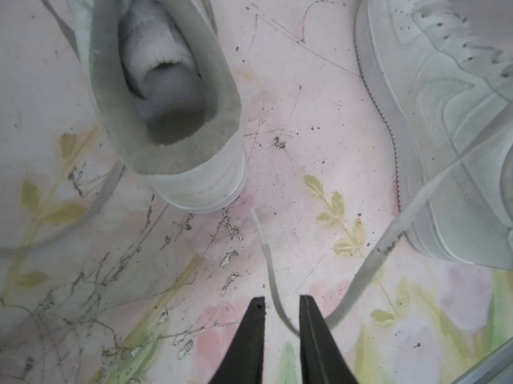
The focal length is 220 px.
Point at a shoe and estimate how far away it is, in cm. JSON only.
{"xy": [195, 155], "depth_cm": 8.8}
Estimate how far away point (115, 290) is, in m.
0.171
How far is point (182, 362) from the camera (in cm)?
17.3
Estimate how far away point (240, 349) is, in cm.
6.6
